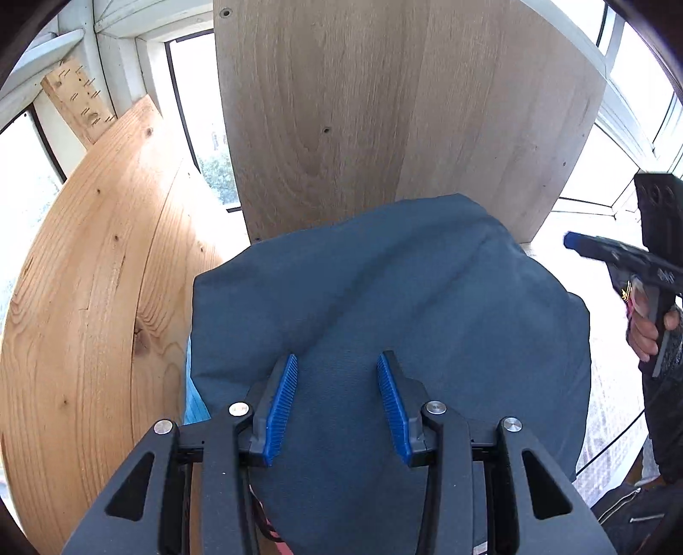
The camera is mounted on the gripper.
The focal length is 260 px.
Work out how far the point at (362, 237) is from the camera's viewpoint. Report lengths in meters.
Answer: 0.157 m.
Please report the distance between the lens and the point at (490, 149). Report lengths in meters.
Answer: 0.260 m.
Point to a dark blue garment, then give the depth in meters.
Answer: (384, 324), 0.136 m
